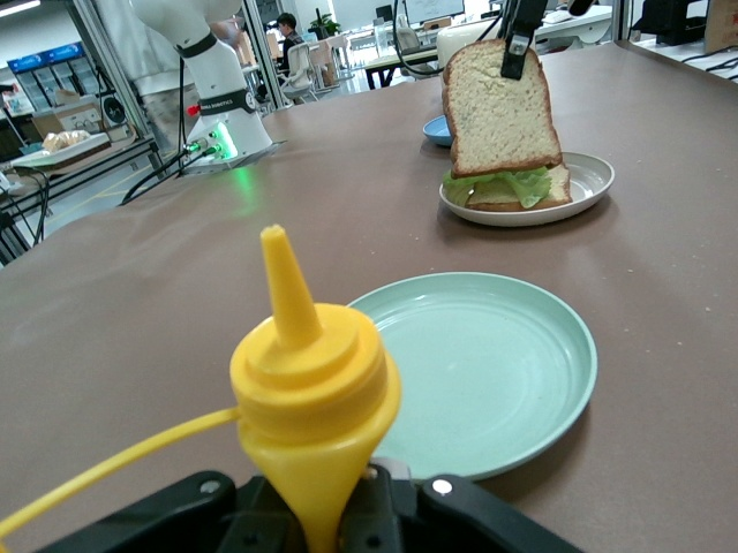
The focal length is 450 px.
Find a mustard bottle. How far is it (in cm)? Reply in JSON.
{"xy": [314, 373], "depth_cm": 9.2}
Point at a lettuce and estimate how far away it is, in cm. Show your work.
Location: (532, 184)
Opposite edges: (446, 192), (549, 187)
Size in pixels = √((549 - 446)² + (192 - 187)²) = 103 px
Physical size ≈ 12.2 cm
Depth = focal length · physical size / size in pixels = 450 · 12.2 / 103 = 53.3 cm
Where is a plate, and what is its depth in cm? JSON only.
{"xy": [496, 357], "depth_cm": 31.5}
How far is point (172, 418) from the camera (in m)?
0.339
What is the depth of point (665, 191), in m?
0.487
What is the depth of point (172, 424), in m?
0.335
